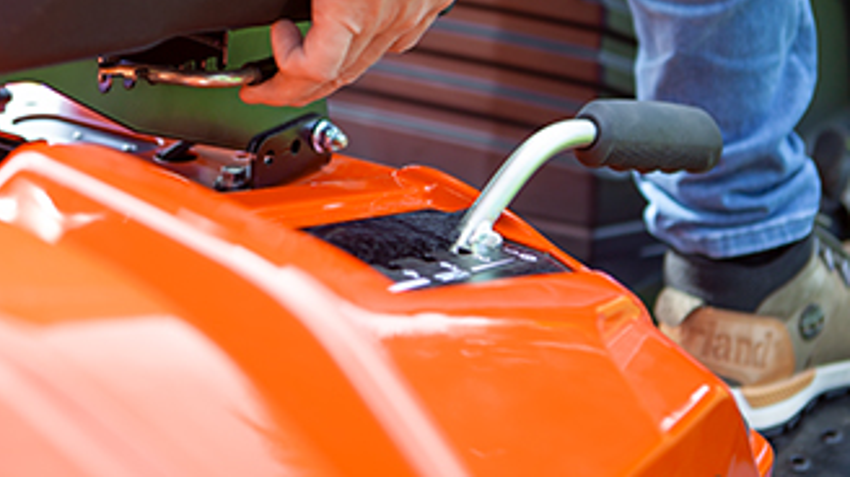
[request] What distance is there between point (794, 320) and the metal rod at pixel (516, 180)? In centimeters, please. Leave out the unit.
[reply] 57.5
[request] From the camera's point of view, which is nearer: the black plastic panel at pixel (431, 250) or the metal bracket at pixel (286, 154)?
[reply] black plastic panel
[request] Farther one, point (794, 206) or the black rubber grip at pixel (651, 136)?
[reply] point (794, 206)
